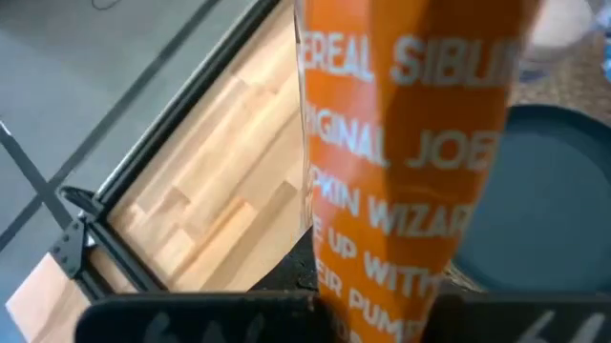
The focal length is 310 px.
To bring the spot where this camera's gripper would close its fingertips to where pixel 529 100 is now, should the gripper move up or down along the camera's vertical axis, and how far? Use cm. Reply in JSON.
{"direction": "up", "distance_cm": 10.2}

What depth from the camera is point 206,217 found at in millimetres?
407

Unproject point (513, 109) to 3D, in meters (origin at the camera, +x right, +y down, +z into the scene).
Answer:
(0.213, -0.068, 0.318)

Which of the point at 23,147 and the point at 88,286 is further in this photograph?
the point at 23,147

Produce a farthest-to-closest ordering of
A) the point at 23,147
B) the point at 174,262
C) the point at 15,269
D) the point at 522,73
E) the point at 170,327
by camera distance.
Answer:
the point at 23,147 → the point at 15,269 → the point at 174,262 → the point at 522,73 → the point at 170,327

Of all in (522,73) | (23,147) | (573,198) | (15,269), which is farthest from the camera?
(23,147)

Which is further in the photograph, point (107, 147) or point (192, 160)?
point (107, 147)

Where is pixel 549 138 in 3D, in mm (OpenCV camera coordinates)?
(251, -37, 318)

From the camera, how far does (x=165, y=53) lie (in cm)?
159.6

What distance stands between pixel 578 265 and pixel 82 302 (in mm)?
588

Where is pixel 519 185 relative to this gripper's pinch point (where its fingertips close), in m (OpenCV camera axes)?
(0.209, -0.008, 0.209)

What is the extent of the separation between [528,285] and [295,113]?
315 mm

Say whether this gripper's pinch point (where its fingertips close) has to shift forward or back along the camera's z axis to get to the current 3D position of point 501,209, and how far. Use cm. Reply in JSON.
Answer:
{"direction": "forward", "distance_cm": 20.6}

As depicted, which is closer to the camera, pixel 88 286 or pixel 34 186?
pixel 88 286

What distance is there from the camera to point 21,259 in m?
1.52

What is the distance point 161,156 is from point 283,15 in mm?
273

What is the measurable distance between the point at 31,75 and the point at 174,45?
37.65 inches

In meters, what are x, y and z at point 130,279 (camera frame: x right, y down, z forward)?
(-0.228, 0.135, 0.394)

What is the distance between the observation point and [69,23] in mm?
1829

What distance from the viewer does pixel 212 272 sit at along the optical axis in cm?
38.8

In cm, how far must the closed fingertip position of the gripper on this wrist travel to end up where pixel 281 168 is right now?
29.5

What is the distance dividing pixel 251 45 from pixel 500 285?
43.0 centimetres

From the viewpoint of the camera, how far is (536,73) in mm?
336

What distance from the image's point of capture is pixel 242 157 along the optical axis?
0.42 metres

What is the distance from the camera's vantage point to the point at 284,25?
45.2 centimetres

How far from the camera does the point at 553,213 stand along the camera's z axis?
0.31m

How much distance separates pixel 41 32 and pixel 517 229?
2581mm
